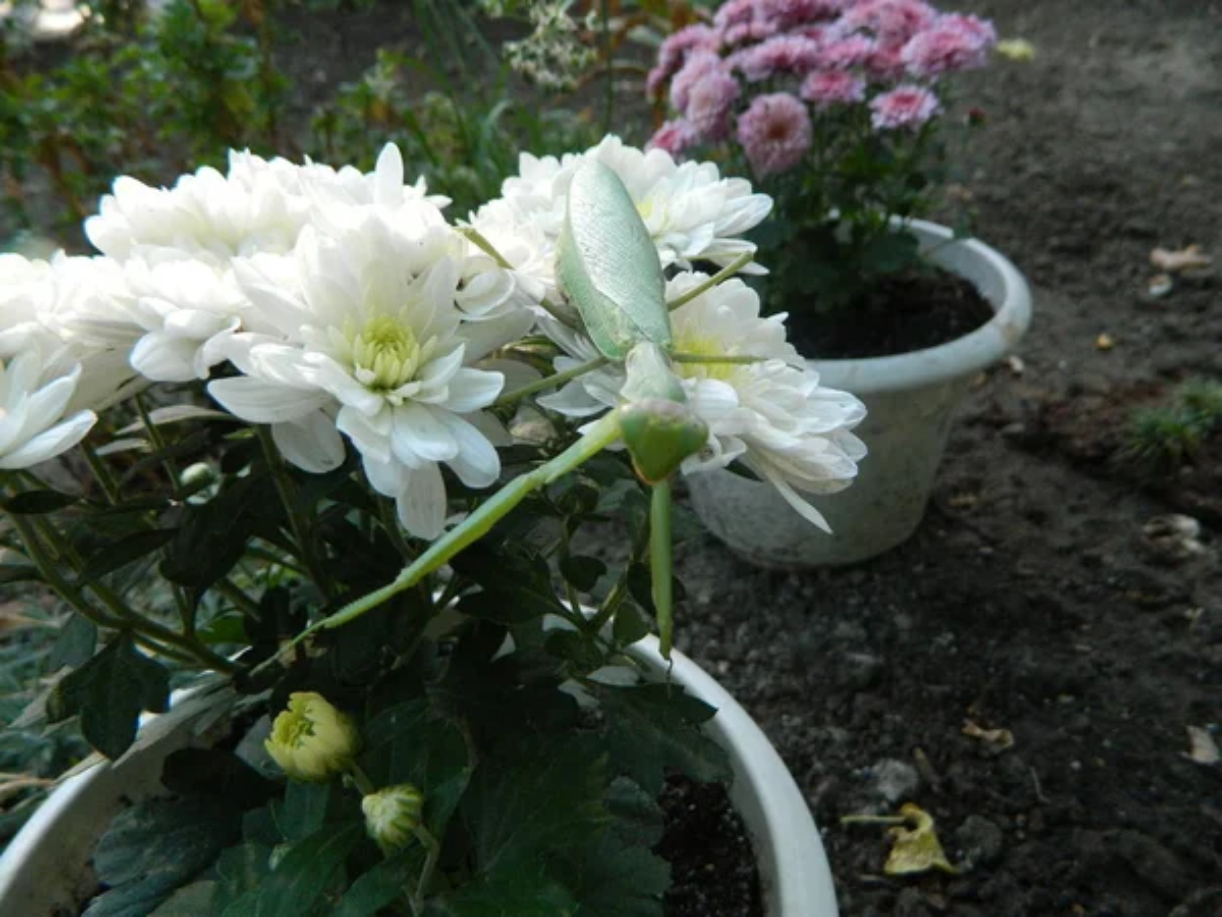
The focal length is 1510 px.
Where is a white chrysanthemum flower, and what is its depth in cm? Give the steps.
Location: (373, 357)
Edge pixels: (308, 231), (442, 524)
Size in the image = √((442 - 308)² + (524 - 231)²) = 322 px
Actual size ≈ 6.5 cm
Depth = focal length · actual size / size in the image = 1510 · 6.5 / 322 = 30.5 cm
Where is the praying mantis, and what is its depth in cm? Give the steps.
Location: (648, 392)
Edge pixels: (351, 620), (652, 241)
Size in the image = √((652 - 351)² + (620 - 241)²) = 484 px
Actual size ≈ 9.8 cm
Depth = focal length · actual size / size in the image = 1510 · 9.8 / 484 = 30.6 cm
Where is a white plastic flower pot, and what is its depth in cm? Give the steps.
Location: (886, 433)
Edge pixels: (764, 563), (1017, 270)
Size in the image = √((1017 - 764)² + (563 - 270)²) = 387 px
Actual size ≈ 16.0 cm
Depth = focal length · actual size / size in the image = 1510 · 16.0 / 387 = 62.4 cm
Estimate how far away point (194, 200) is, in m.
0.33
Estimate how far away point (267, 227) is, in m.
0.33
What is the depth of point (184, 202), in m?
0.32
